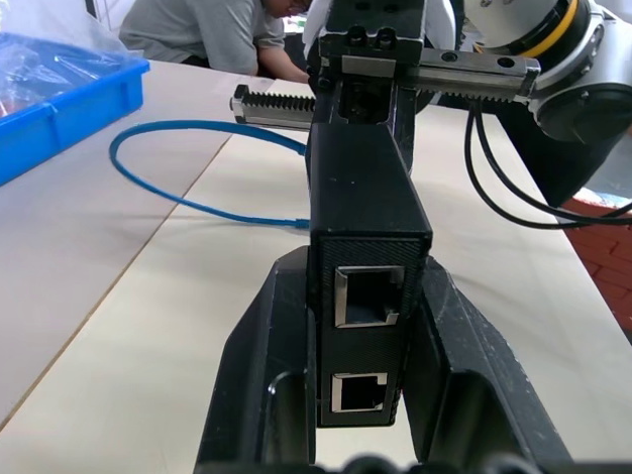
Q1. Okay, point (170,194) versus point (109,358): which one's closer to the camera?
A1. point (109,358)

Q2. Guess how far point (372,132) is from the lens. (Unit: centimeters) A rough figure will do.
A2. 9

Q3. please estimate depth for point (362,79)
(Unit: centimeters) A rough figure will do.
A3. 14

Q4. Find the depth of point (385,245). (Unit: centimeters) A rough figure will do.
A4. 6

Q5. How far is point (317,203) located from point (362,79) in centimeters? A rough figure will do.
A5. 9

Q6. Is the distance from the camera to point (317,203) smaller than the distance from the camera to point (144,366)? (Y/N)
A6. Y

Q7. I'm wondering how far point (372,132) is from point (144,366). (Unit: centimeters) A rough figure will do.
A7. 22

